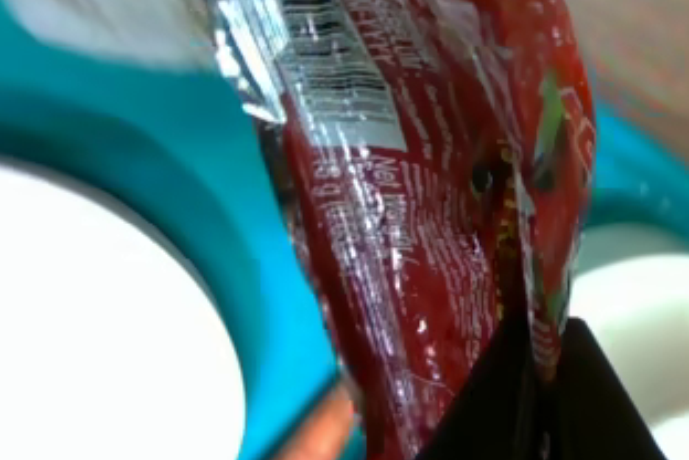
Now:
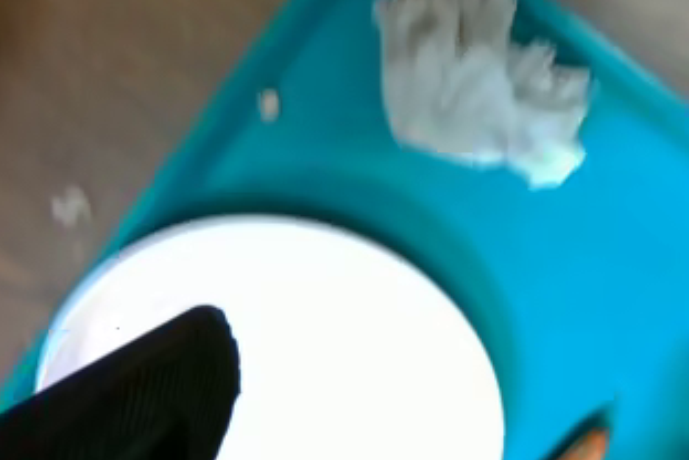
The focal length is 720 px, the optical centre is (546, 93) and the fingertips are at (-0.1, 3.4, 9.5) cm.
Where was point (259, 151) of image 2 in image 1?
out of view
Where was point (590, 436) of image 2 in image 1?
[325, 406]
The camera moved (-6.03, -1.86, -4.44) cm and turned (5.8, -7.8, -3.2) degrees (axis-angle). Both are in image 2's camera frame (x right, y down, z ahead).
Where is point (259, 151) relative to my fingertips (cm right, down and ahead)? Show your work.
In image 1: out of view, so can't triangulate
Depth by eye: about 28.3 cm
Right of the camera = (x - centre x) * depth / focal length = (259 - 546) * 28.3 / 720 = -11.3 cm
Down from the camera = (y - centre y) * depth / focal length = (151 - 93) * 28.3 / 720 = 2.3 cm
Offset = (right, down, depth) - fingertips = (-11.3, 2.3, 28.3) - (-0.1, 3.4, 9.5) = (-11.2, -1.1, 18.8) cm
Would the fingertips close on that exact spot? no
